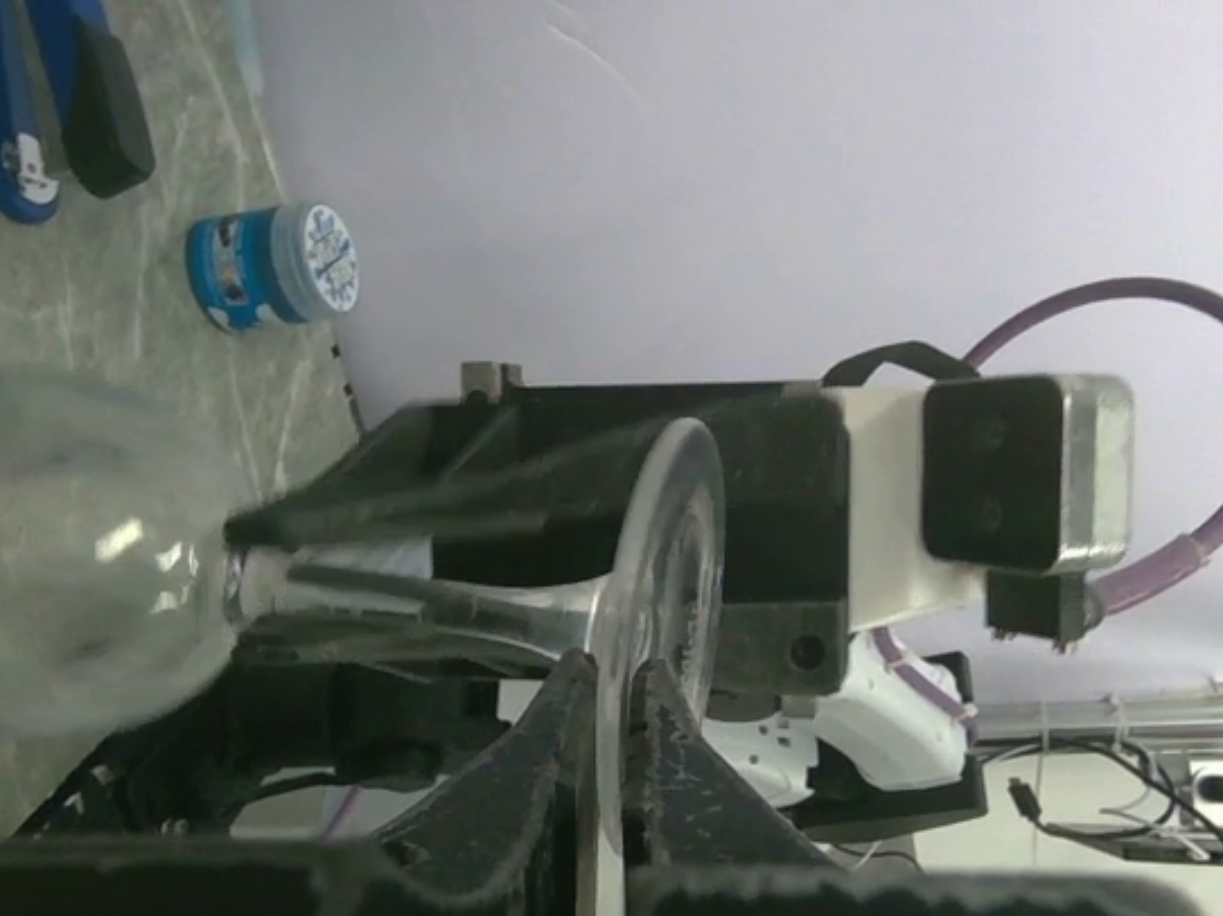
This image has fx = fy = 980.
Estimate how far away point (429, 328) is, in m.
0.715
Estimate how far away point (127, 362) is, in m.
0.472
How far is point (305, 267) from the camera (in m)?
0.515
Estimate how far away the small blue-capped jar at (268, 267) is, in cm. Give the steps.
Physical size ≈ 8.8 cm
Opposite edges: (191, 278), (356, 255)
Size in pixels = sqrt((356 - 191)^2 + (278 - 255)^2) = 167 px
Distance from the camera = focal length * physical size / size in pixels = 980 * 8.8 / 167 = 51.6 cm
